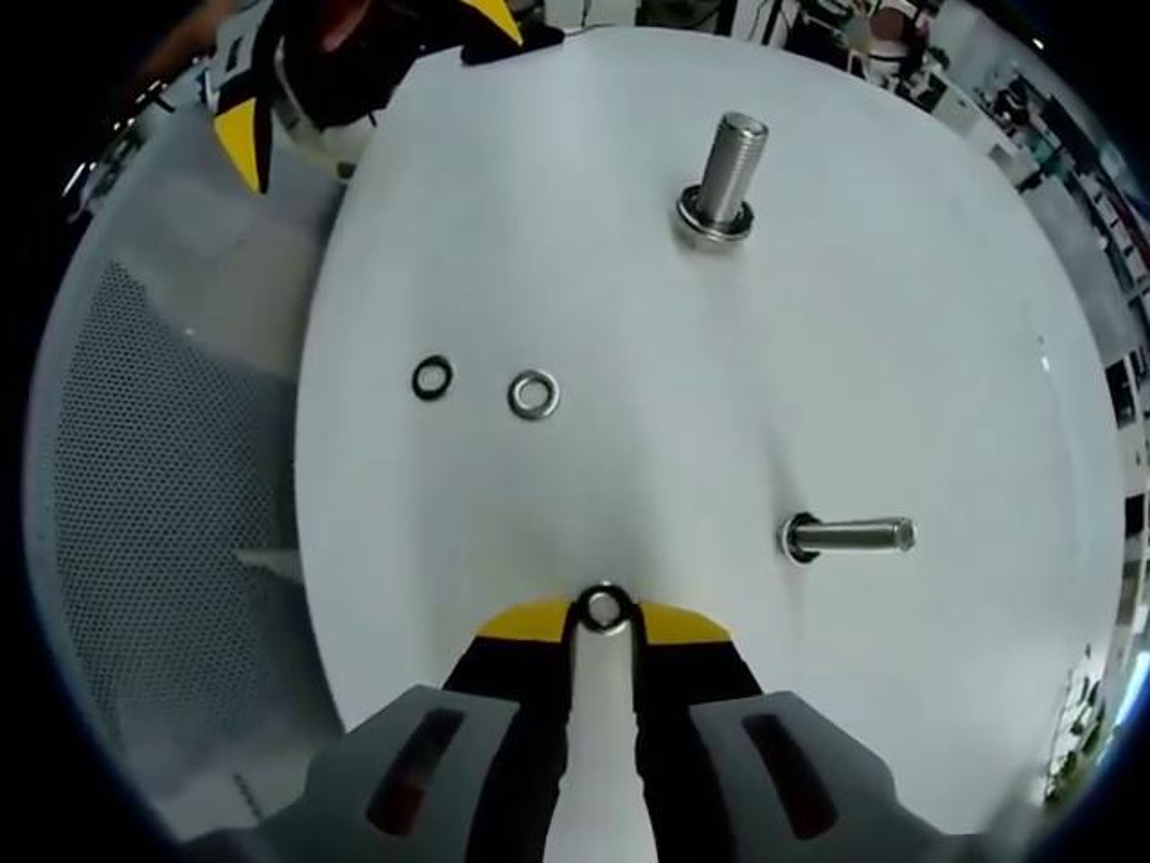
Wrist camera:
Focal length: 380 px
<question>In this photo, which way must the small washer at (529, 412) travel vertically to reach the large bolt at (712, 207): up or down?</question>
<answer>up</answer>
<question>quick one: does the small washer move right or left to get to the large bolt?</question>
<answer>right</answer>
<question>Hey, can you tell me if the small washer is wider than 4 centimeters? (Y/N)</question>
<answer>N.</answer>
